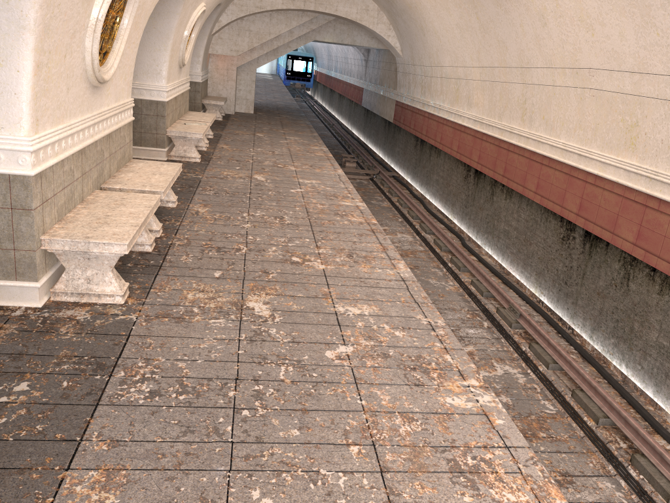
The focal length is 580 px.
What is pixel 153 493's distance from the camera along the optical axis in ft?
8.63

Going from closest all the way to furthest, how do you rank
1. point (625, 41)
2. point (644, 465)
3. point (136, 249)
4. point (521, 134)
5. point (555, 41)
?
point (644, 465)
point (136, 249)
point (625, 41)
point (555, 41)
point (521, 134)

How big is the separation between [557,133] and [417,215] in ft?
14.4

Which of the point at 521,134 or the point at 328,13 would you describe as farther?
the point at 328,13

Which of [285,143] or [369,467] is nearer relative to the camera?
[369,467]

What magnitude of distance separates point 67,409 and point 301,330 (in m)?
1.72

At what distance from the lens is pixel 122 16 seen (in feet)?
18.3

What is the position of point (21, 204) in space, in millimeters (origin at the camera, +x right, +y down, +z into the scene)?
(-2163, -323, 4000)

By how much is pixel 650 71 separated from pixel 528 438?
3861mm

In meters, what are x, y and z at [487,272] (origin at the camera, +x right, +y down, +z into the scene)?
(2.45, 0.34, 9.29)

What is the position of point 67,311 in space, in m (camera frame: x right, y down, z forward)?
(-1.94, 0.44, 4.22)

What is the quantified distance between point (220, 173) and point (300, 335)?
5606 mm

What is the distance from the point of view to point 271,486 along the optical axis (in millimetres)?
2754

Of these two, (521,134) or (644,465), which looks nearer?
(644,465)

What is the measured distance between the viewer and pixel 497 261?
31.8 feet

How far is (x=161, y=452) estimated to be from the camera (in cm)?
289

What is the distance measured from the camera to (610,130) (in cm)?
675

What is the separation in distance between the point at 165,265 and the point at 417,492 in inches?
130

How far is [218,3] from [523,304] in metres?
9.48

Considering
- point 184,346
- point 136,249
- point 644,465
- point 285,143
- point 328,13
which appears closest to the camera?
point 184,346

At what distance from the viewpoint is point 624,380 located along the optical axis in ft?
20.7

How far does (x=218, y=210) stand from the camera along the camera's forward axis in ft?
23.7

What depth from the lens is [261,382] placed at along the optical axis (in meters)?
3.60
